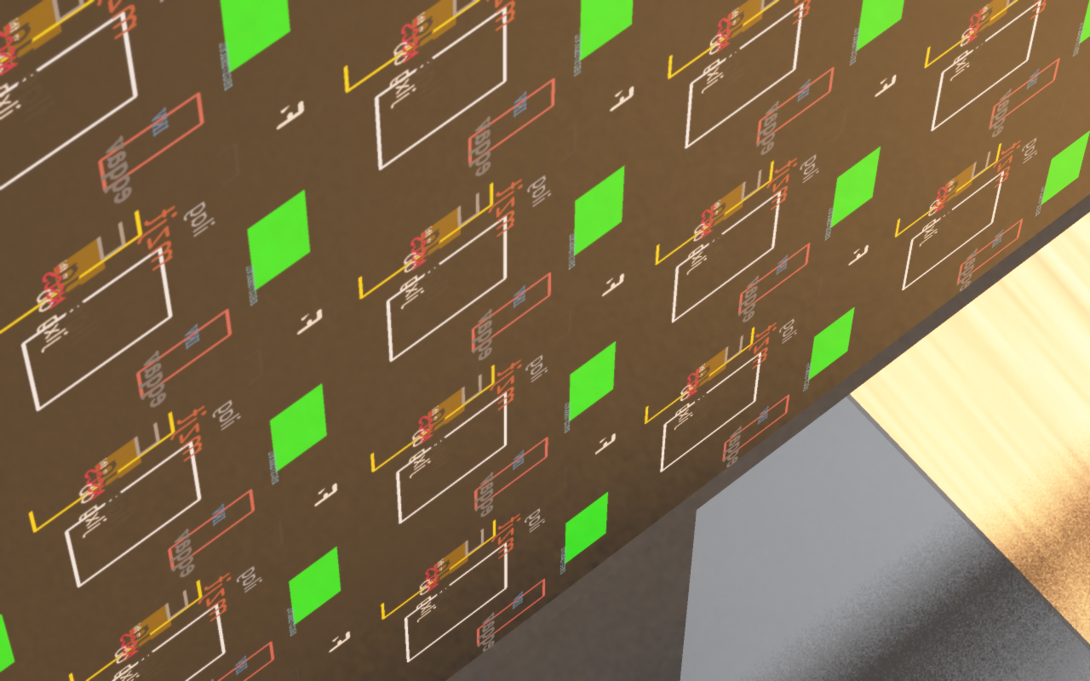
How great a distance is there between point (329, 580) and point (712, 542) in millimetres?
261

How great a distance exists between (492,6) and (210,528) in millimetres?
113

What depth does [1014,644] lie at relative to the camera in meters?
0.94

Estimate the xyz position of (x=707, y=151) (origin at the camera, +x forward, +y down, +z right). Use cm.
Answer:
(67.8, -3.1, 2.7)

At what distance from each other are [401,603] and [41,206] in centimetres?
21.5

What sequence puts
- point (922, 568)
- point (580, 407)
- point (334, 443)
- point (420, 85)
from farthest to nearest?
point (922, 568), point (580, 407), point (334, 443), point (420, 85)

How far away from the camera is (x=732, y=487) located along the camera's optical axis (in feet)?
3.15

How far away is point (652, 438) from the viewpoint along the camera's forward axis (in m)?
0.76

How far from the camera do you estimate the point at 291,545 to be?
681mm

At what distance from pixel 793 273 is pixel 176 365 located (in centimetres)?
18.1

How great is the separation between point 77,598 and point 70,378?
0.07 m

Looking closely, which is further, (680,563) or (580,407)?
(680,563)

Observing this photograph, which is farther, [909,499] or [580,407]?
[909,499]

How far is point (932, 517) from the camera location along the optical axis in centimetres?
95.7

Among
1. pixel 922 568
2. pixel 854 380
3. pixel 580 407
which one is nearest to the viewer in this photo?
pixel 580 407

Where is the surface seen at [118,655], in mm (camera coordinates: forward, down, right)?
(665, 51, -69)

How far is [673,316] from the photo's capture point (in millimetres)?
723

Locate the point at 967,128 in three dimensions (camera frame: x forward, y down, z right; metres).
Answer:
(0.756, -0.039, 0.078)

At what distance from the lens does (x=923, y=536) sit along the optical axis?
0.95 m

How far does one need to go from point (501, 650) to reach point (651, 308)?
10.9 centimetres

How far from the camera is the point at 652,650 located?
0.90 metres

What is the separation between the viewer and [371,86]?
576mm

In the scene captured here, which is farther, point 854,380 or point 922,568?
point 922,568
